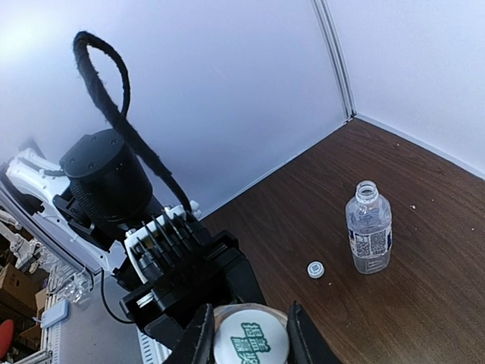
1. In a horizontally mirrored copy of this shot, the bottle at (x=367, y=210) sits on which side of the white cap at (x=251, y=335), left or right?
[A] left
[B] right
A
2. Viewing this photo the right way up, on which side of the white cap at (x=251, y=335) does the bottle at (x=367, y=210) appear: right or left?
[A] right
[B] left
A
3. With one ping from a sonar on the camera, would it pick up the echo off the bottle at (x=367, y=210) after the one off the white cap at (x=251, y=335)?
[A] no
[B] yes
B
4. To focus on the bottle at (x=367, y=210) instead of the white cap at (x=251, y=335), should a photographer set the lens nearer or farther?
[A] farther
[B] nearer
A
